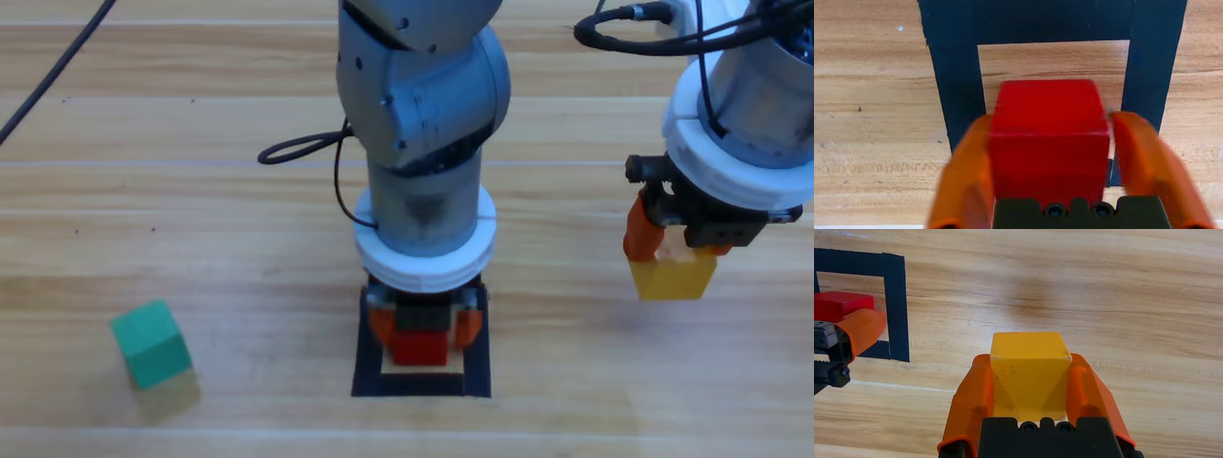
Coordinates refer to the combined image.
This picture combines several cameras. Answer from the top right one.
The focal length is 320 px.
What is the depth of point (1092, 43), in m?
0.130
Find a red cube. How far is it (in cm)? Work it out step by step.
Position in the image: (1049, 128)
Endpoints: (988, 143), (1108, 143)
Apparent size = 1108 - 988 = 120 px
Actual size ≈ 3.9 cm
Depth = focal length * actual size / apparent size = 320 * 3.9 / 120 = 10.4 cm
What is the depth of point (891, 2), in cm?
12.1
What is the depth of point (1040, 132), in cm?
10.3
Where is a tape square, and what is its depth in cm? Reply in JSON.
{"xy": [1056, 16], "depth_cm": 12.4}
